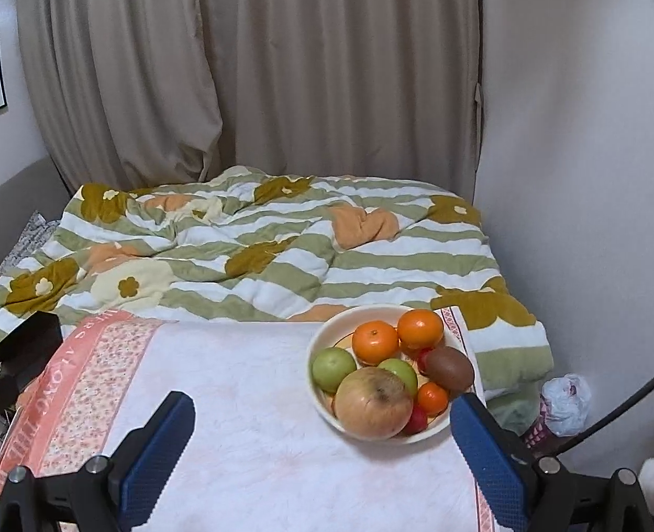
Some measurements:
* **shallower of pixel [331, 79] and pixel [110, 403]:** pixel [110, 403]
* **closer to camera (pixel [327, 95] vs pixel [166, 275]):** pixel [166, 275]
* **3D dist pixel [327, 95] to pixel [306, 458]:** 135 centimetres
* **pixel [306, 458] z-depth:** 30 centimetres
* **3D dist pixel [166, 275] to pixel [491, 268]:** 92 centimetres
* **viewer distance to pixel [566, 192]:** 68 centimetres
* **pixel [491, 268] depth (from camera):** 81 centimetres
